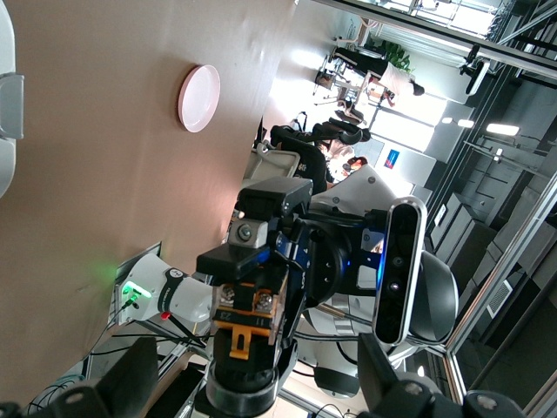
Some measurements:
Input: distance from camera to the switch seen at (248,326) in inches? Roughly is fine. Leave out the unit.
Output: 6
